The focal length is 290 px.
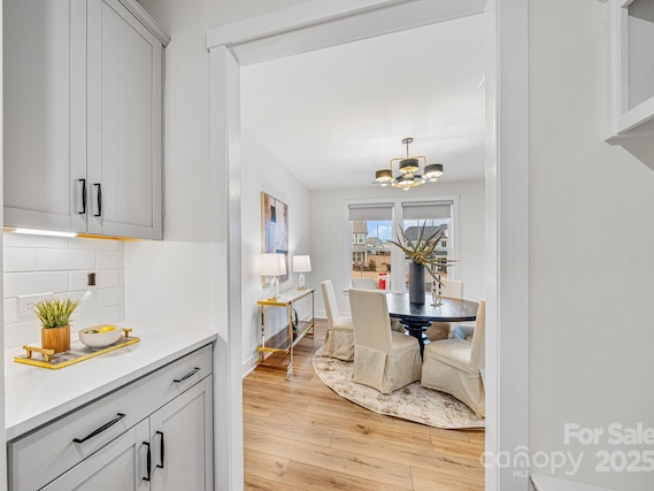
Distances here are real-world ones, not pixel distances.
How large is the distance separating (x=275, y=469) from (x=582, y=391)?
1.60 meters

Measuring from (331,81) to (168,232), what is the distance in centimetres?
163

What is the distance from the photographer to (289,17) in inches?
46.6

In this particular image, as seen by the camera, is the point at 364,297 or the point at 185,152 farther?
the point at 364,297

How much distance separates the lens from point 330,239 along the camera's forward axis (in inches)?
228

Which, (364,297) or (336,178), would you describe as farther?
(336,178)

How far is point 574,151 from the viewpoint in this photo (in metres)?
0.95

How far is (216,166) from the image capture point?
1.27 m

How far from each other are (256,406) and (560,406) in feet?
6.93

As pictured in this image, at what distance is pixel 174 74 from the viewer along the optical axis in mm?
1358

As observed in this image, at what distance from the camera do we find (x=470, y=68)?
206cm

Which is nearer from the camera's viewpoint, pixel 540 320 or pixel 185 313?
pixel 540 320

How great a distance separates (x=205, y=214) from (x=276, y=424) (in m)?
1.70

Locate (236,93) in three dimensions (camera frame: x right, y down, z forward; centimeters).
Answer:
(-43, -72, 136)

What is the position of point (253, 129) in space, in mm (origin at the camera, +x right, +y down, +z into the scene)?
(-775, -1211, 2988)

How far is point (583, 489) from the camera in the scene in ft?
3.05

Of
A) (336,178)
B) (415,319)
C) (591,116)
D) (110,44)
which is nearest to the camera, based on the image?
(591,116)

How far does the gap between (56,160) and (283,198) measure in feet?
11.0

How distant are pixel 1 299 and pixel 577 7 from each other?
5.75 feet

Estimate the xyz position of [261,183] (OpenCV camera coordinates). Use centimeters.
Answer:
(-80, -75, 347)

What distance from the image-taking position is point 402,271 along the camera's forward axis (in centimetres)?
559

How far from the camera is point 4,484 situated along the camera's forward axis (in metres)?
0.57

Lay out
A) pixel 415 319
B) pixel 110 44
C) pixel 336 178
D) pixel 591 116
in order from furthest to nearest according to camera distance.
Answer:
pixel 336 178 → pixel 415 319 → pixel 110 44 → pixel 591 116
